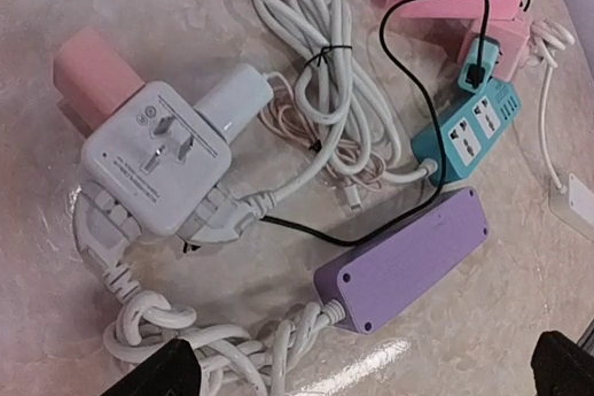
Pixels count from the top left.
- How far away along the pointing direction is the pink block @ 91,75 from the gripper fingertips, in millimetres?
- ~92 millimetres
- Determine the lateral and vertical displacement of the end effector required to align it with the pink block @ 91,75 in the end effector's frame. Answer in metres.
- left by 0.12 metres, then up by 0.05 metres
